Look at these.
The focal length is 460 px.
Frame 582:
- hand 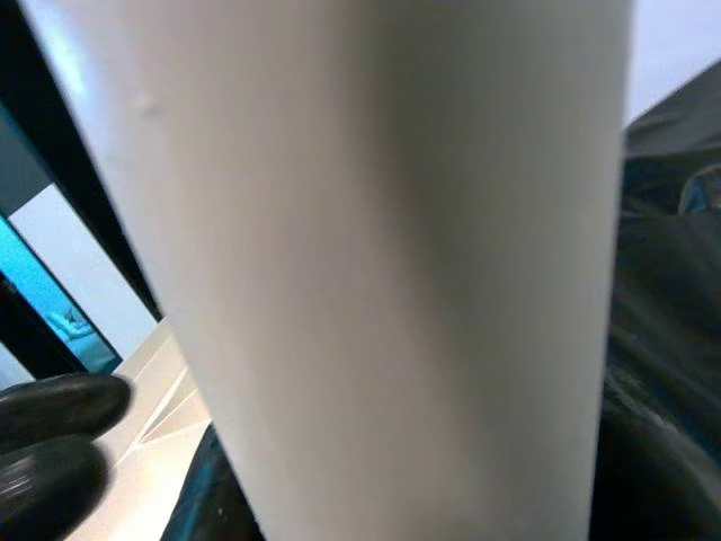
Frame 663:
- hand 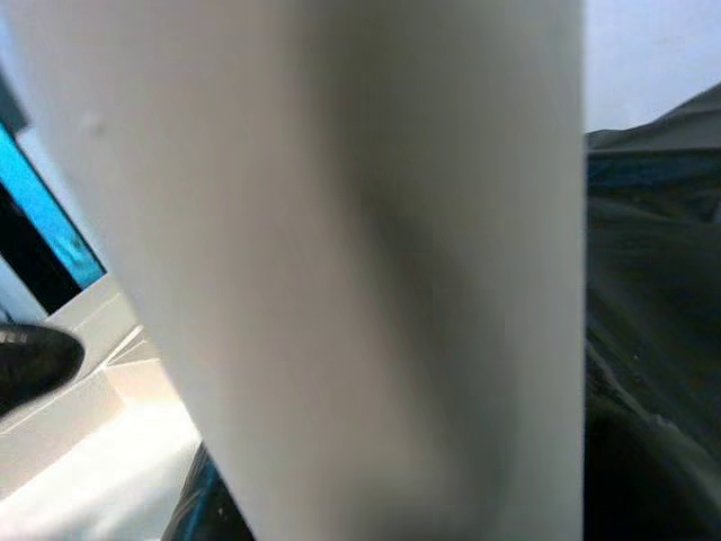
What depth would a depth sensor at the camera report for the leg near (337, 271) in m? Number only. 0.045
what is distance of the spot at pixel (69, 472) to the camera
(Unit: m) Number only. 0.243
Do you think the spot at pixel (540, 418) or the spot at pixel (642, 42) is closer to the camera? spot at pixel (540, 418)
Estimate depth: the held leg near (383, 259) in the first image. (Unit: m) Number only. 0.046
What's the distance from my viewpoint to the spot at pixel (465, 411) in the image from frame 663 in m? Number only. 0.053
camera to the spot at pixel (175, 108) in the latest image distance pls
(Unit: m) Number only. 0.038
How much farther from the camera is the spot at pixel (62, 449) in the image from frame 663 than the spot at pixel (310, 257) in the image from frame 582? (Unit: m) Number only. 0.213
